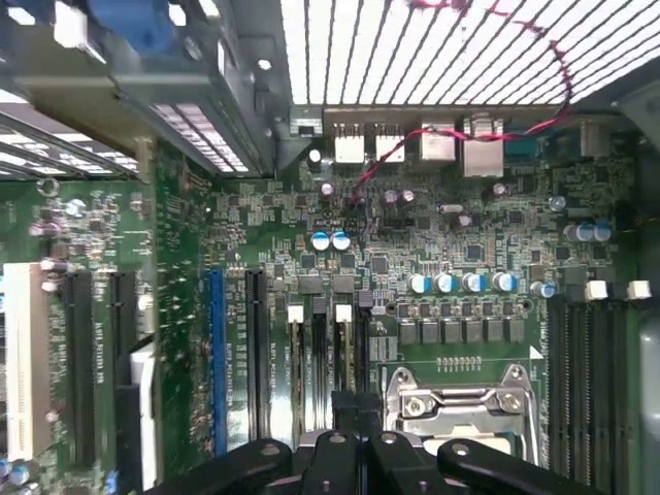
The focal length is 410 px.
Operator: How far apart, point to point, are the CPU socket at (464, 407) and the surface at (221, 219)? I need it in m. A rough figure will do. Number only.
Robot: 0.14
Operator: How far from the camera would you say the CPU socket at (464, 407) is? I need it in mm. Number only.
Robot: 192
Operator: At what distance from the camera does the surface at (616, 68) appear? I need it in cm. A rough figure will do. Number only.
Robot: 13
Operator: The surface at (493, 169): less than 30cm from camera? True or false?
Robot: True
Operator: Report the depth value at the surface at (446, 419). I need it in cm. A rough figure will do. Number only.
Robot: 19
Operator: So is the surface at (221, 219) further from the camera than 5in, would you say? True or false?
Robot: True
